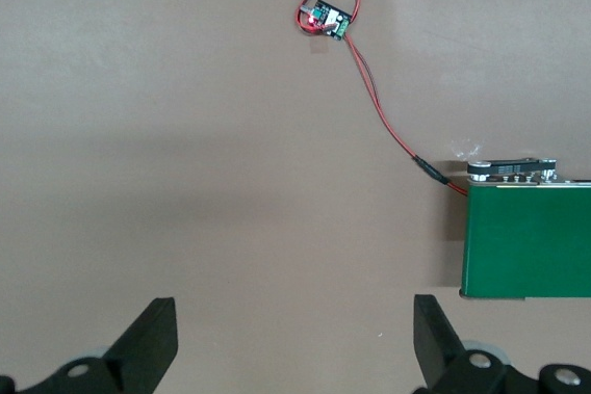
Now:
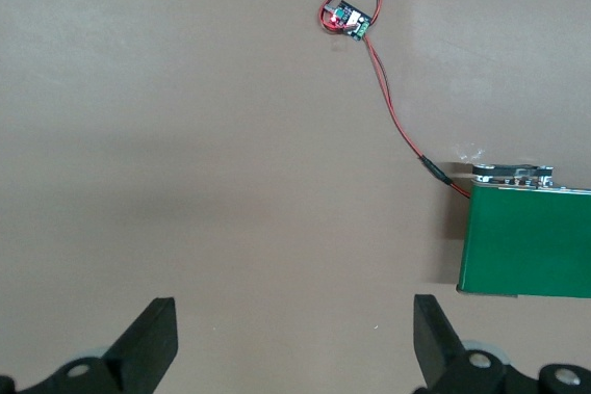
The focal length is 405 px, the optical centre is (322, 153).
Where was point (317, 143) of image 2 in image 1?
[305, 150]
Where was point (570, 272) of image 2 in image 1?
[580, 271]
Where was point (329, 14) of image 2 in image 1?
[306, 15]
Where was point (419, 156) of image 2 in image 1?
[412, 156]
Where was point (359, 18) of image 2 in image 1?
[338, 16]
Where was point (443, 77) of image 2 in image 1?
[432, 72]
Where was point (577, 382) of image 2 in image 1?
on the gripper
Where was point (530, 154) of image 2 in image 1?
[531, 146]
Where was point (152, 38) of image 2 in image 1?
[127, 55]
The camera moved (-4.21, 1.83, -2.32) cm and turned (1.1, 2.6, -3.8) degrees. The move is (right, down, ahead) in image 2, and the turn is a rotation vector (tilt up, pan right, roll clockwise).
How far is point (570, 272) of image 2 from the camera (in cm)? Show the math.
In image 1: (580, 271)
Lens distortion: small
Corrected for the turn = (580, 271) rotated by (-1.1, -2.6, 3.8) degrees = (548, 292)
Parallax in x = 548 - 570 = -22 px
Pixels from centre = 548 - 322 = 226 px
Depth = (focal length * move right - pixels from centre * move ahead) / parallax = (405 * (-4.21) - 226 * (-2.32)) / (-22) = (-1705.05 - (-524.32)) / (-22) = -1180.73 / (-22) = 53.7 cm
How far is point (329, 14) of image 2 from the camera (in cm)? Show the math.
In image 1: (306, 15)
Lens distortion: small
Corrected for the turn = (306, 15) rotated by (-1.1, -2.6, 3.8) degrees = (297, 22)
Parallax in x = 297 - 329 = -32 px
Pixels from centre = 297 - 322 = -25 px
Depth = (focal length * move right - pixels from centre * move ahead) / parallax = (405 * (-4.21) - (-25) * (-2.32)) / (-32) = (-1705.05 - 58) / (-32) = -1763.05 / (-32) = 55.1 cm
